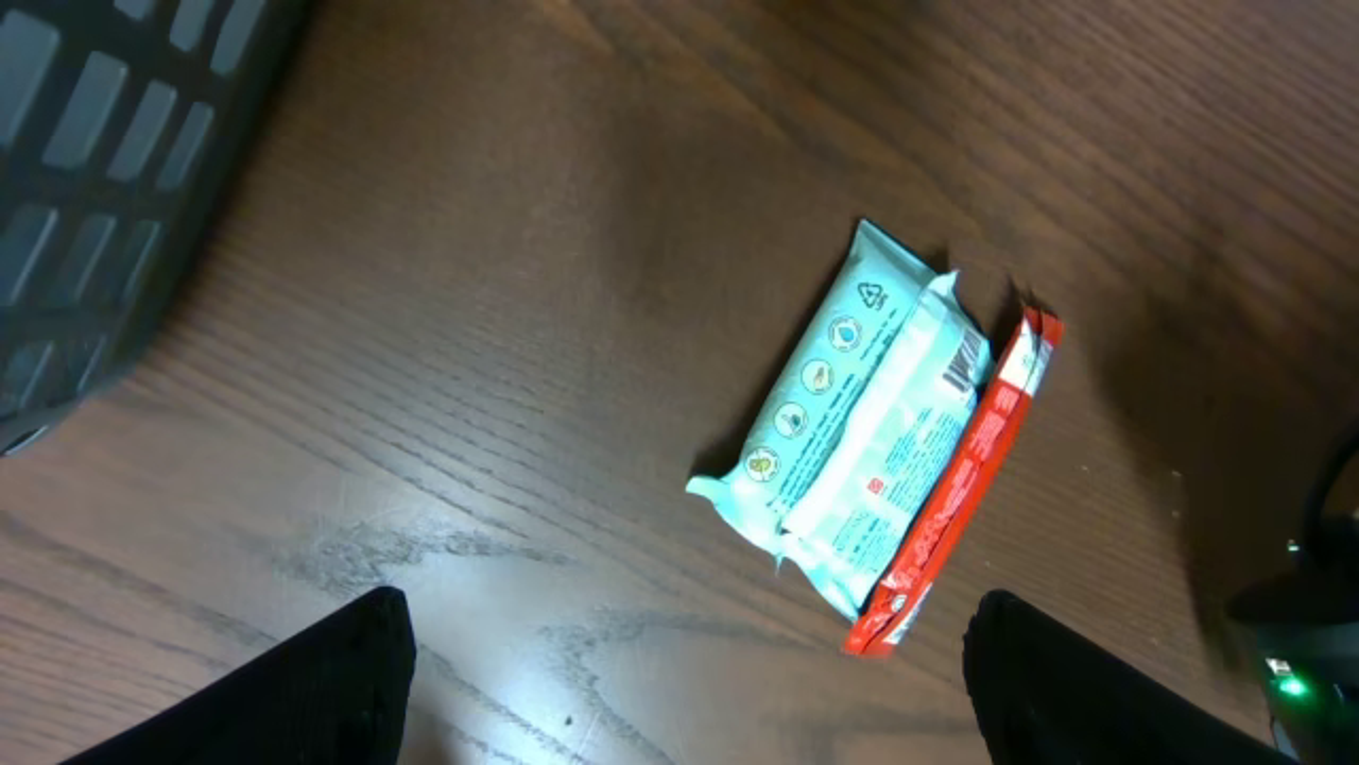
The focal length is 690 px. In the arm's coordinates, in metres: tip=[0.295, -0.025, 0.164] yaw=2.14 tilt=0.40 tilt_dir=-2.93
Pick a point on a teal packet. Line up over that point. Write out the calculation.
Teal packet: pixel (852, 443)
Spot straight below the gripper: (615, 433)
Gap right in the picture ≈ 0.085 m
Gap up in the picture ≈ -0.001 m
Picture right, in the arm's axes = (cos(yaw), sin(yaw)) = (cos(2.14), sin(2.14)) = (-0.539, 0.842)
Picture up, in the arm's axes = (-sin(yaw), cos(yaw)) = (-0.842, -0.539)
Move = gap right * picture right + gap up * picture up = 0.085 * (-0.539, 0.842) + (-0.001) * (-0.842, -0.539) = (-0.045, 0.072) m
New position = tip + move = (0.295, -0.025) + (-0.045, 0.072) = (0.250, 0.047) m
Distance to move = sqrt((-0.045)^2 + 0.072^2) = 0.085 m
Lined up before the move (within 0.02 m)? 0.085 >= 0.02, so no
